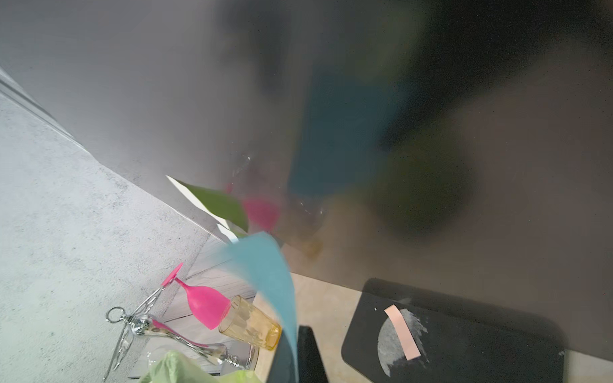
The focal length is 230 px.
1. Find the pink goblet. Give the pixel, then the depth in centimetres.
(206, 305), 53.5 centimeters
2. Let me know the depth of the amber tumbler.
48.9 centimeters
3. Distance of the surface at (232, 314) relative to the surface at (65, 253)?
44.6 centimeters
